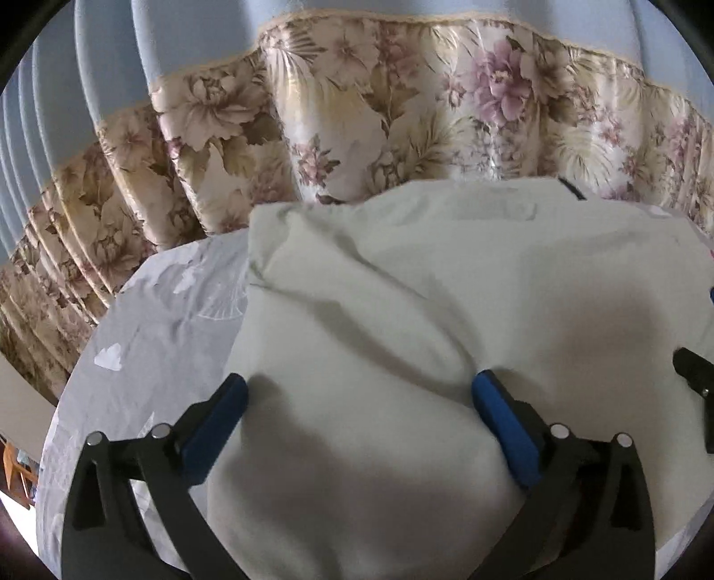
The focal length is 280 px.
From the camera's viewpoint, the closer of pixel x=390, y=122 and pixel x=268, y=155 is pixel x=390, y=122.
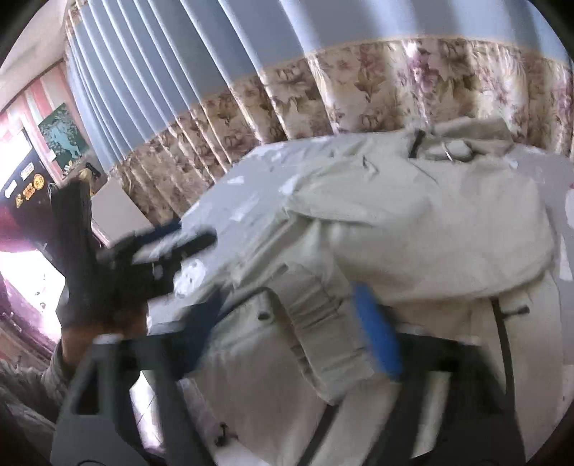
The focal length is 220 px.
From the camera's viewpoint, the closer of pixel x=409, y=236 and pixel x=116, y=219 is pixel x=409, y=236.
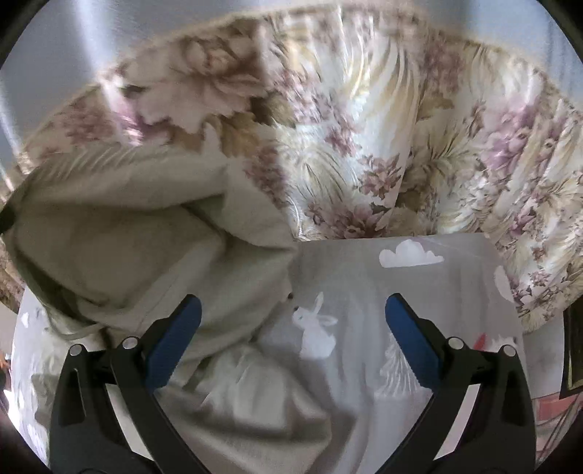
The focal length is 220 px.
From the camera's viewpoint, the closer of pixel x=449, y=84 and pixel x=458, y=177 is pixel x=449, y=84.
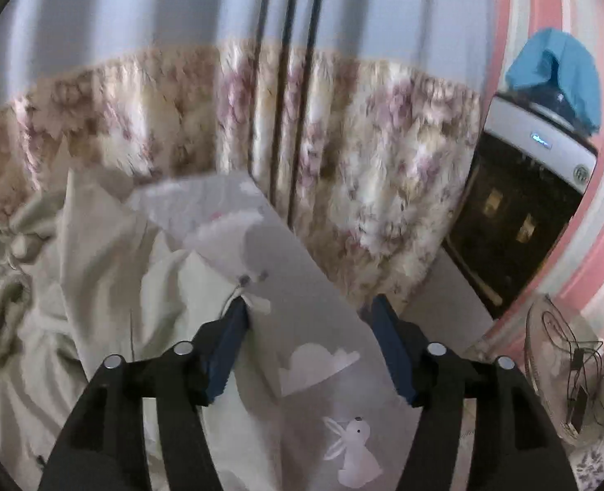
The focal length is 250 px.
From the camera's viewpoint, the closer of pixel x=252, y=186 and pixel x=464, y=319 is pixel x=252, y=186.
